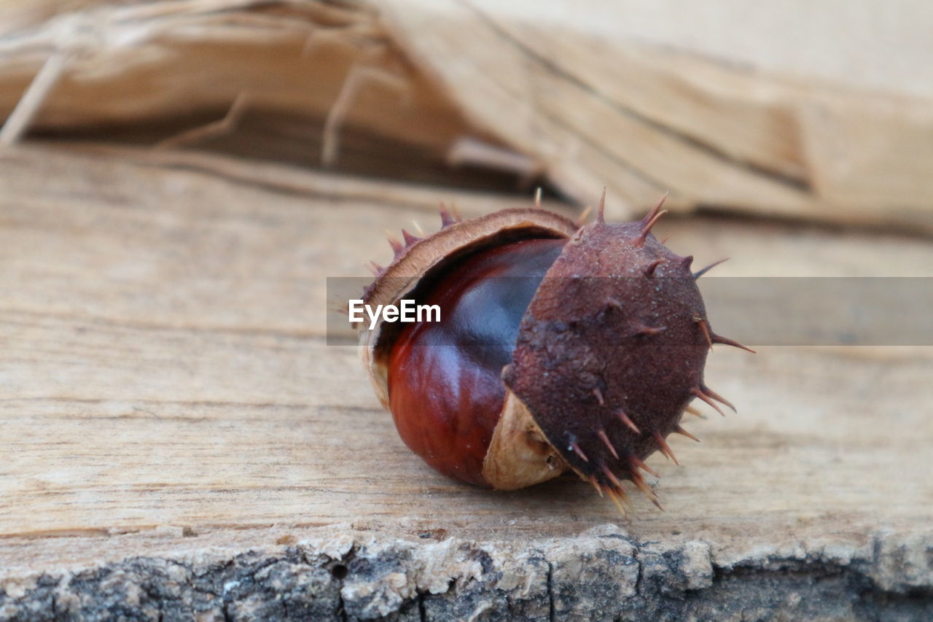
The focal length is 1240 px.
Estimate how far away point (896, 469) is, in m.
0.187
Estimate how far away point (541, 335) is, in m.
0.149
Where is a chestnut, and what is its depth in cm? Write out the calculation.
Location: (540, 348)
Opposite edges: (361, 340), (747, 348)
Apparent size = sqrt((747 - 361)^2 + (348 - 340)^2) = 386 px
True size ≈ 4.8 cm
Depth = focal length * true size / apparent size = 1240 * 4.8 / 386 = 15.4 cm
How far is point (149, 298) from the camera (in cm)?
20.9
